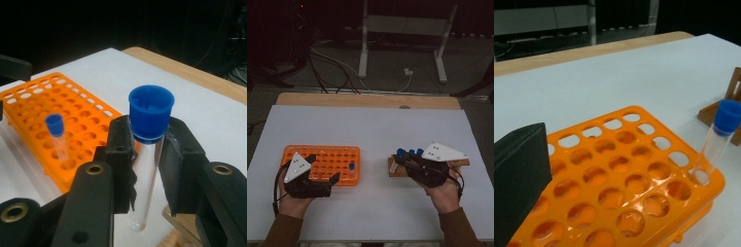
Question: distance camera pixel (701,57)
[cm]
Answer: 47.9

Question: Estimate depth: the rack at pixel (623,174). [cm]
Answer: 17.1

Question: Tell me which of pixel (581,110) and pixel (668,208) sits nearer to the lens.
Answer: pixel (668,208)

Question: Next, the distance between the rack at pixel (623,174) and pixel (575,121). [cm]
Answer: 14.3

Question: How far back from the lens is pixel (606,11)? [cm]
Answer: 224.0

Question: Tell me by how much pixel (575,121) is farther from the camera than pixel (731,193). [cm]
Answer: 7.7

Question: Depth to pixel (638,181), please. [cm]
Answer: 16.9

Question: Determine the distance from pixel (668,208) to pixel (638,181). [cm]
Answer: 3.0

